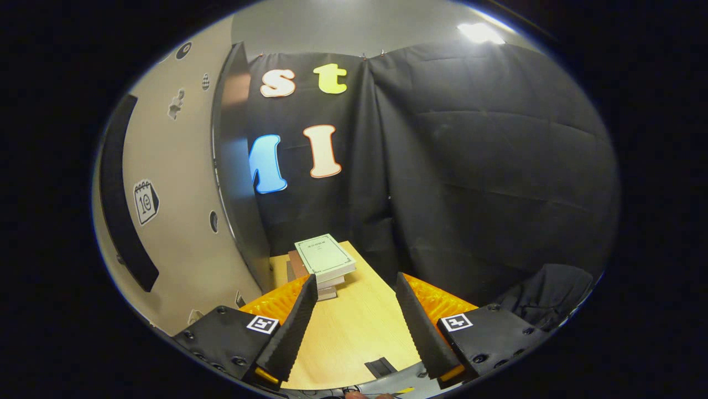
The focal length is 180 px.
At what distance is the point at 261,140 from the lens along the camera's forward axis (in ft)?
2.31

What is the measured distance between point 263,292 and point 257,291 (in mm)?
33

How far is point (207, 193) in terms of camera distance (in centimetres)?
24.1

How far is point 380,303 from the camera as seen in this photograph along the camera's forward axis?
1.679 ft

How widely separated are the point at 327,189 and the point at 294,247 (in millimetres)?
404

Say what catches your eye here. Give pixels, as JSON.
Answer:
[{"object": "long dark handle", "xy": [119, 199]}]

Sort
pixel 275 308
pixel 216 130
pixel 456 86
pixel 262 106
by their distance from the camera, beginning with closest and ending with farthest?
pixel 275 308 < pixel 216 130 < pixel 456 86 < pixel 262 106

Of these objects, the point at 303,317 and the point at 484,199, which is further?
the point at 484,199

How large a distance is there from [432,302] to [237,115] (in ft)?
2.06

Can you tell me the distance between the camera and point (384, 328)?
40.5 centimetres

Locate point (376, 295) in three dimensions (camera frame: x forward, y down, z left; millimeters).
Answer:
(548, 369, -78)

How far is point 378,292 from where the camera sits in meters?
0.56

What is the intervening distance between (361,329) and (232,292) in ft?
1.29

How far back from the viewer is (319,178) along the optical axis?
0.91m

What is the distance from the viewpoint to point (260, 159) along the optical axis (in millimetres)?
724

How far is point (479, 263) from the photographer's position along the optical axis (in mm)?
614

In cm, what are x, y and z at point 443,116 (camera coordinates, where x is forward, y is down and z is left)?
(61.7, -43.6, -38.7)

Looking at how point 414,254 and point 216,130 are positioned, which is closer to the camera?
point 216,130
